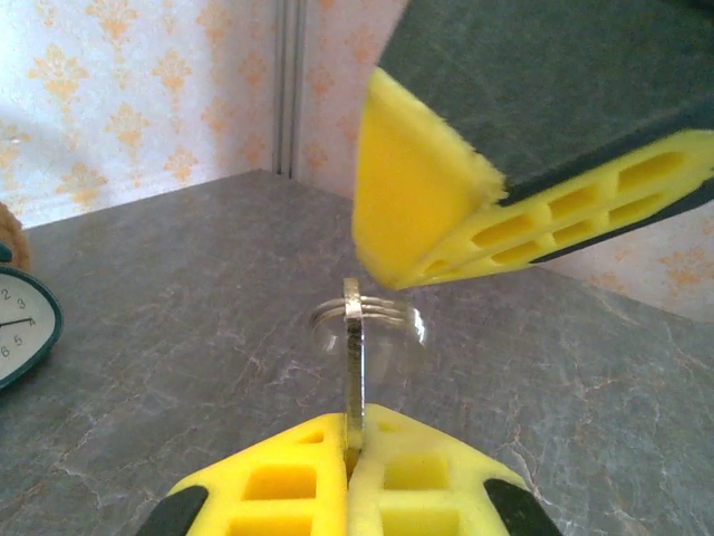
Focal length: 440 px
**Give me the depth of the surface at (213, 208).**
598 mm

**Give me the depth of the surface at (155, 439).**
276 mm

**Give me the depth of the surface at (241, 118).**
700 mm

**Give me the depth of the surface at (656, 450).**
315 mm

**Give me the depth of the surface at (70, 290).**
400 mm

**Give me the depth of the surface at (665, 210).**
83 mm

